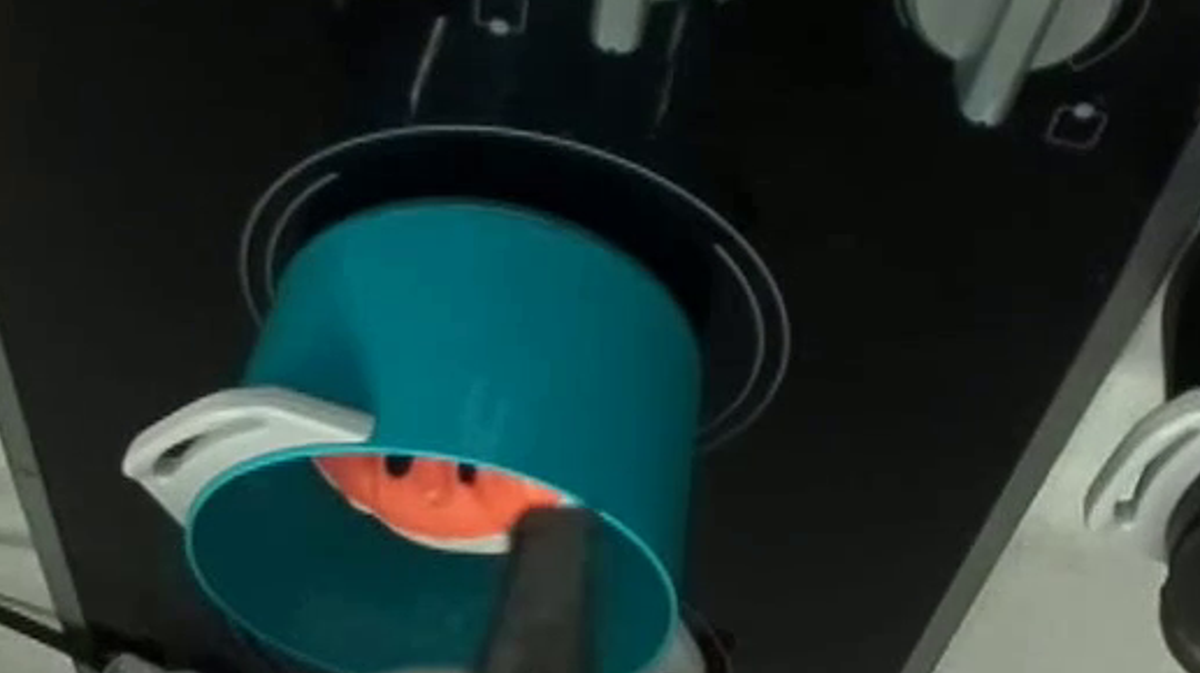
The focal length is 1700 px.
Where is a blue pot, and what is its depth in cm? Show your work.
Position in the image: (472, 333)
Endpoints: (151, 428), (693, 451)
Span in pixels = √((693 − 151)² + (451 − 428)²) = 542 px
Physical span ≈ 12.5 cm
Distance from the camera = focal length × physical span ÷ span in pixels = 1700 × 12.5 ÷ 542 = 39.2 cm
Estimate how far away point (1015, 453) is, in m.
0.478
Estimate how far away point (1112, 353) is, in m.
0.438
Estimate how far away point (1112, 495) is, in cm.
35.5
